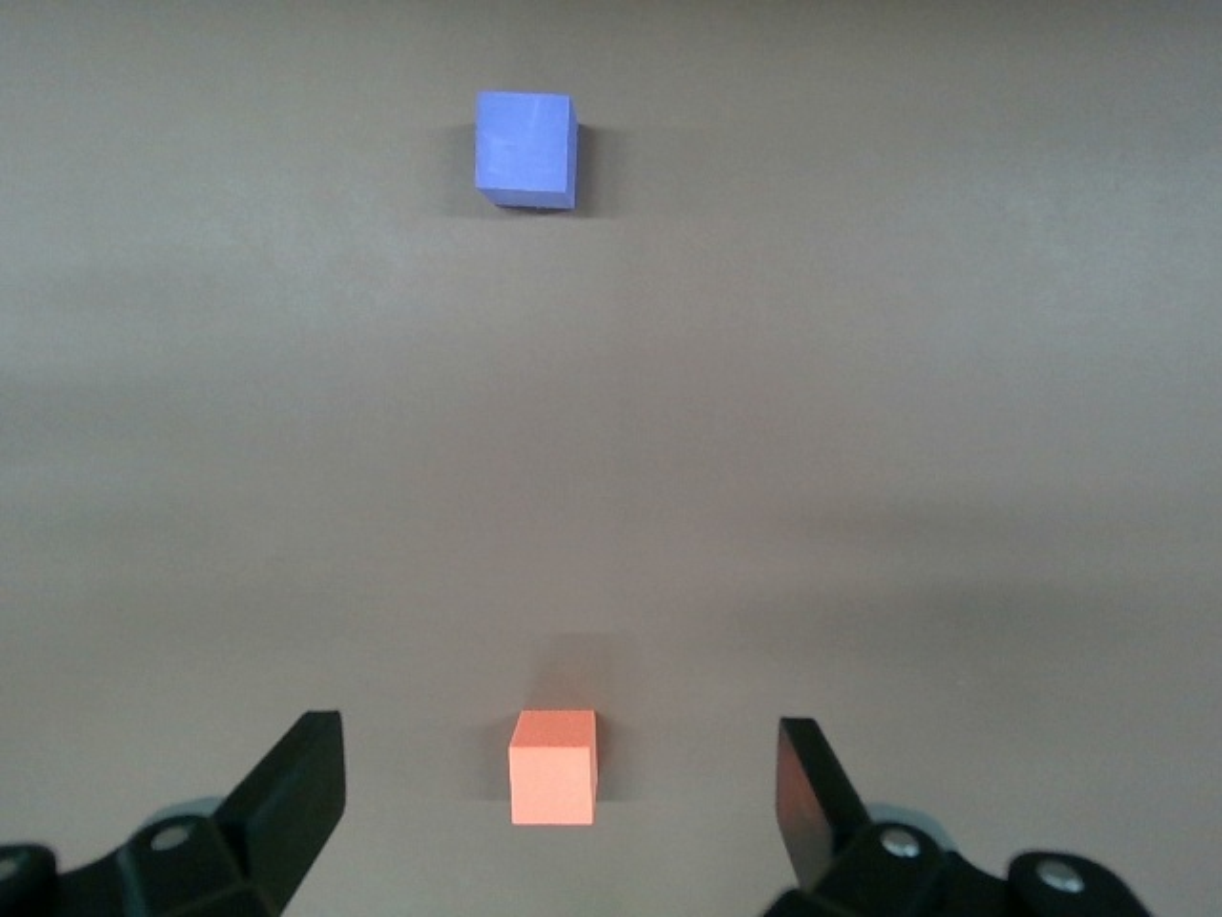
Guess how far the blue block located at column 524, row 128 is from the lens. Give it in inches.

18.7in

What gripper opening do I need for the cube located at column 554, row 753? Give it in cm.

6.4cm

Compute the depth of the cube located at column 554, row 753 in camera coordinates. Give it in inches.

21.6in

